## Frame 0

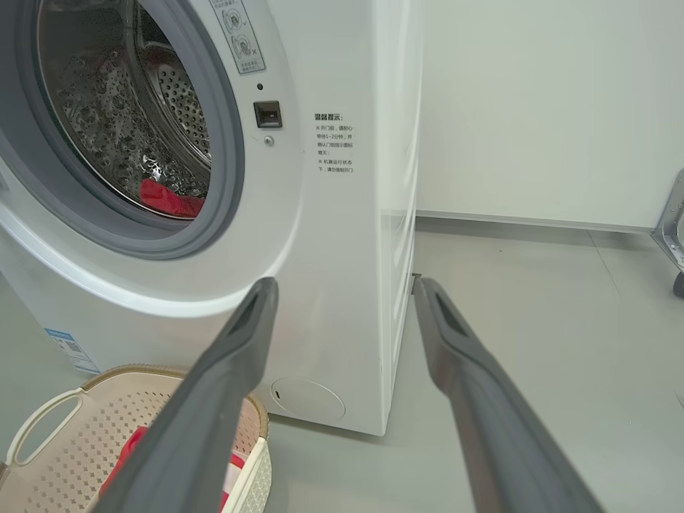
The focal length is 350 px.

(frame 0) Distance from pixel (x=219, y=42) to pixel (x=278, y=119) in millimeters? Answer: 67 mm.
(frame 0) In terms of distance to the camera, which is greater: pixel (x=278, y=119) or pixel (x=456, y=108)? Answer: Pixel (x=456, y=108).
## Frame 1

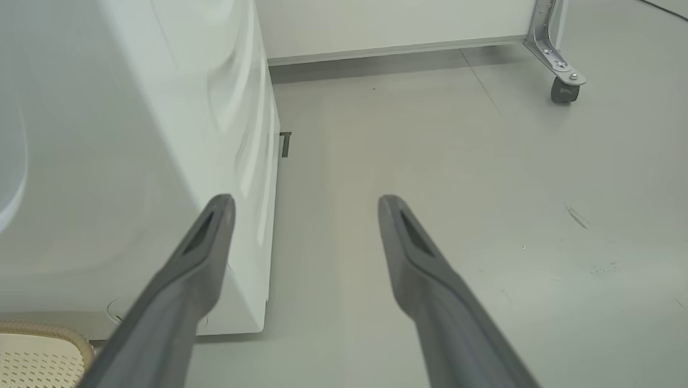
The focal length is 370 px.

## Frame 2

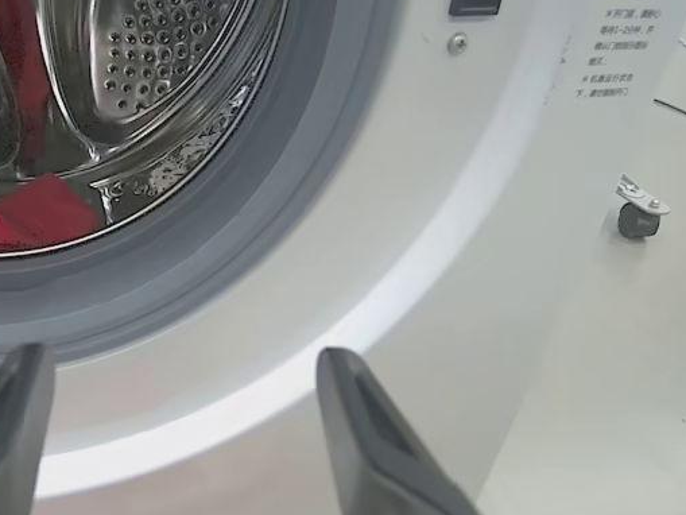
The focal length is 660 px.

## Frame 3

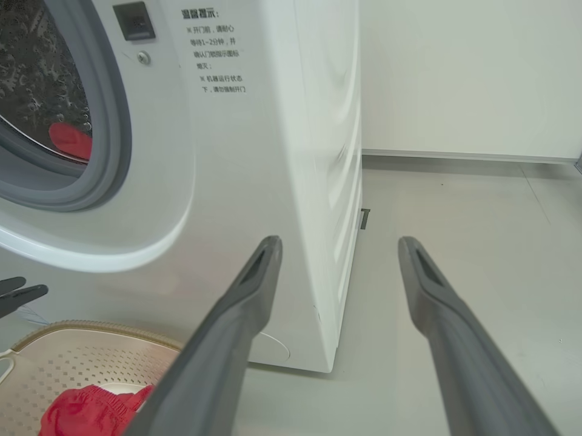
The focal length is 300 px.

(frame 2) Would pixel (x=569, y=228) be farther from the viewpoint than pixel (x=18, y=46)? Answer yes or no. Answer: No.
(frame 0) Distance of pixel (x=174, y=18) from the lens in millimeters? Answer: 261 mm.
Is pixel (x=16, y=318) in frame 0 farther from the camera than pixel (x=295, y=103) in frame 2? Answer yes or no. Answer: Yes.
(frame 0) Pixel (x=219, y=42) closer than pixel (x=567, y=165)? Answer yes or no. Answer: Yes.
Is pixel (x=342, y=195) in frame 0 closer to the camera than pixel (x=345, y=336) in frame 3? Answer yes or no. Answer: Yes.
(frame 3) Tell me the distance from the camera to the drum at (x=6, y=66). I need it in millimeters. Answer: 468 mm.
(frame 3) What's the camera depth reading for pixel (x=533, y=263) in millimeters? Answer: 524 mm.
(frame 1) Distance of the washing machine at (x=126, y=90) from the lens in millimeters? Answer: 194 mm.
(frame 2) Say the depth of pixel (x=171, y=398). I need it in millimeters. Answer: 315 mm.
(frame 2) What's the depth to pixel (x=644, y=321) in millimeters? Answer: 893 mm.
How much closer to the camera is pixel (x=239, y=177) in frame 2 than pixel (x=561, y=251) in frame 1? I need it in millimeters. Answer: 247 mm.
